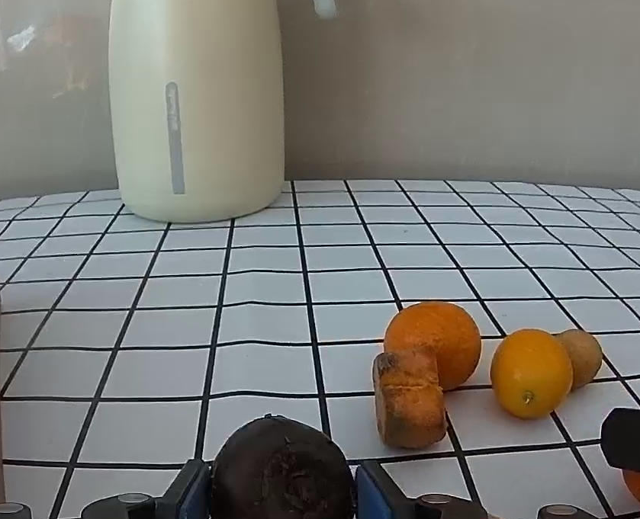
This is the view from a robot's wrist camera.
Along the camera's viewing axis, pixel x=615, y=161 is 55.5 cm out.
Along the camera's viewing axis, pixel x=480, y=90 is 52.3 cm out.
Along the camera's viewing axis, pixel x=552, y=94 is 52.8 cm out.
